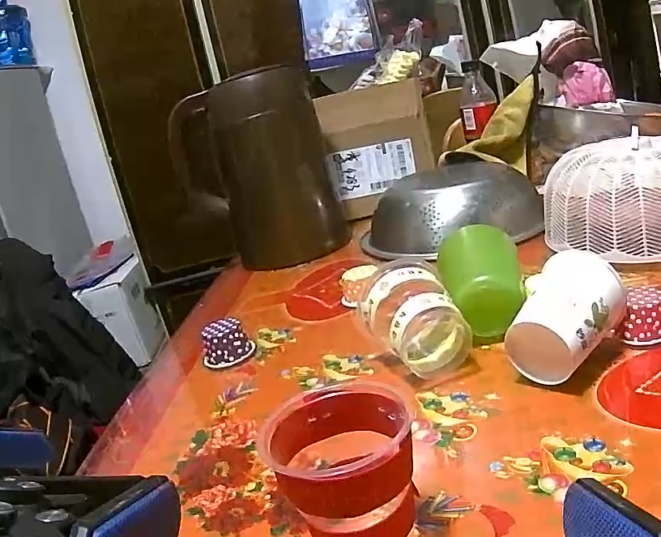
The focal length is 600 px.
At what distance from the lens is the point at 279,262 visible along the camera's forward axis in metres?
0.780

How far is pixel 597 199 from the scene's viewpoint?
52.8cm

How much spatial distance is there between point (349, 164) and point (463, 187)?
239 millimetres

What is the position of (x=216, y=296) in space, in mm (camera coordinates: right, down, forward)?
(-141, 33, 742)

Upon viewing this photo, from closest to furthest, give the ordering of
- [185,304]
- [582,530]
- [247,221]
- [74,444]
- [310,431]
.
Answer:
[582,530] < [310,431] < [247,221] < [74,444] < [185,304]

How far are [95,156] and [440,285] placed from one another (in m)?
1.745

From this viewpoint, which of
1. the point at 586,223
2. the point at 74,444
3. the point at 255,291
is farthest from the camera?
the point at 74,444

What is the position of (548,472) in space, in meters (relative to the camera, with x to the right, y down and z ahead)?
(0.120, 0.111, 0.303)

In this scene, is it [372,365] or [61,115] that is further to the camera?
[61,115]

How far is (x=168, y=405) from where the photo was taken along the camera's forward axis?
495mm

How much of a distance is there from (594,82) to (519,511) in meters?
0.688

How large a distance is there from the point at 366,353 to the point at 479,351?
9.6 cm

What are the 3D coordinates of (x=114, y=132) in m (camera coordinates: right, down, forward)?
(-0.516, -0.333, 1.360)

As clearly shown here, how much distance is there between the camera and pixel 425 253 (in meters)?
0.671

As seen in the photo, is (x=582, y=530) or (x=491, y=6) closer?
(x=582, y=530)

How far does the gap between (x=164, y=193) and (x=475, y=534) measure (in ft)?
4.149

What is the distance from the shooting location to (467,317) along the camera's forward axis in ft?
1.454

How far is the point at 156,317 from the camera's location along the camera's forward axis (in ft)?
4.993

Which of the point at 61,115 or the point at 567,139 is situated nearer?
the point at 567,139

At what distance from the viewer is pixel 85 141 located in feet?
6.187

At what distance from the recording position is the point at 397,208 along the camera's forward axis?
0.719 metres

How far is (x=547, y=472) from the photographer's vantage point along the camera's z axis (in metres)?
0.303

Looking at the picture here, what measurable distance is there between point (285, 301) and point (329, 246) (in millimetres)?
154
